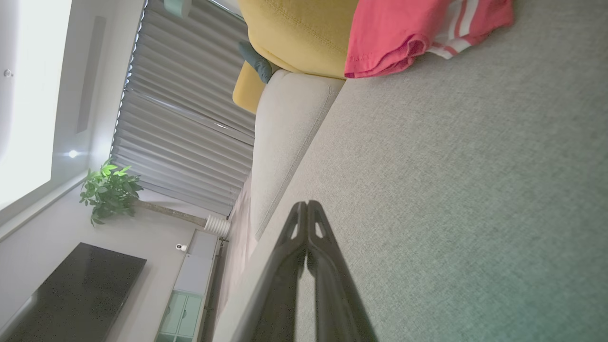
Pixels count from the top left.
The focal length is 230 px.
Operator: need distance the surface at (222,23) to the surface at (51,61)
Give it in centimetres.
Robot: ~195.3 centimetres
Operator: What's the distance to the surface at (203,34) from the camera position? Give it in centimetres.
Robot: ~311.9 centimetres
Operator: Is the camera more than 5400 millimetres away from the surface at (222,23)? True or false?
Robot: false
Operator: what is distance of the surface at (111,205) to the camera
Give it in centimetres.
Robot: ~304.4 centimetres
